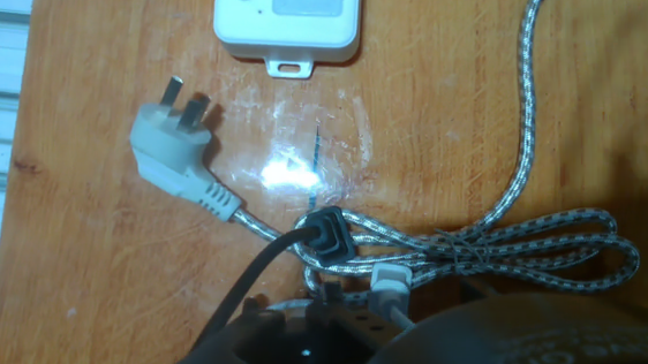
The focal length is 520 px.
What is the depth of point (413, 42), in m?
0.276
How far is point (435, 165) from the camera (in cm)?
27.2
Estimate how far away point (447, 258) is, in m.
0.251
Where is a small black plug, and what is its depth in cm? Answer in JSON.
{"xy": [333, 247], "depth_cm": 23.1}
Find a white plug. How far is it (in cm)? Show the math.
Position in the image: (170, 135)
Edges: (139, 168), (206, 146)
Size in pixels = sqrt((206 - 139)^2 + (168 - 146)^2) = 71 px
Physical size: about 3.4 cm
Distance = focal length * physical size / size in pixels = 520 * 3.4 / 71 = 24.9 cm
